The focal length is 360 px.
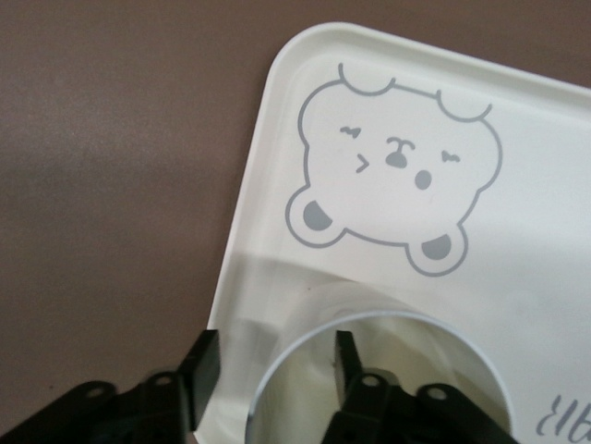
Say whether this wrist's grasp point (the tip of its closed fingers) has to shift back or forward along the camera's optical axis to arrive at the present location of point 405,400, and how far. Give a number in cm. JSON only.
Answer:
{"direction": "back", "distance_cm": 5.2}

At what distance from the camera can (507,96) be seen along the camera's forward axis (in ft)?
0.57

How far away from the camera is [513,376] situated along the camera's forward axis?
18.7cm

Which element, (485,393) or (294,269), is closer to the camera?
(485,393)

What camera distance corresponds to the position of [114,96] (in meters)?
0.18

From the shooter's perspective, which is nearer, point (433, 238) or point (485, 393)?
point (485, 393)

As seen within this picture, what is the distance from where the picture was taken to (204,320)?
186mm

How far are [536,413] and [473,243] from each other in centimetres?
9.8

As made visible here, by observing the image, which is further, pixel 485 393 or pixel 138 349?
pixel 138 349

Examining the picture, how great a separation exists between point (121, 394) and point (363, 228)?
0.12 m

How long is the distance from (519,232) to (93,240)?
0.714ft

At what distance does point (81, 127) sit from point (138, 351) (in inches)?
4.66

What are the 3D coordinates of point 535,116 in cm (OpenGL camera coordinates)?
(11.8, 5.5, -17.7)

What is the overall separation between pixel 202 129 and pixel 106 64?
0.06 m

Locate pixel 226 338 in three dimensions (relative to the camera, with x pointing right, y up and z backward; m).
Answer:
(-0.036, -0.057, -0.181)

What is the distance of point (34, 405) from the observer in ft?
0.61

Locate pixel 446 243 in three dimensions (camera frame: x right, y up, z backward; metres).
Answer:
(0.075, -0.009, -0.181)

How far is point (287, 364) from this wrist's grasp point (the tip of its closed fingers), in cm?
1.0

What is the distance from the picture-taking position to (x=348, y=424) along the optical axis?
0.288 ft

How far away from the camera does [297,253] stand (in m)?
0.18

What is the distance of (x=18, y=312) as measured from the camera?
0.604 ft

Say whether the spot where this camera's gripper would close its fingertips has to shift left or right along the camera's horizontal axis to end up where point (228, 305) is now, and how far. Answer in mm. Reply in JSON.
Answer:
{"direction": "left", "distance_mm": 25}

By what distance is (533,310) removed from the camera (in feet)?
0.60

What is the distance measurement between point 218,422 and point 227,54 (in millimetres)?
185

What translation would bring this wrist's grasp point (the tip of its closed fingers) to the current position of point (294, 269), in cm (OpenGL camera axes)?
(0.8, 4.0, -1.6)
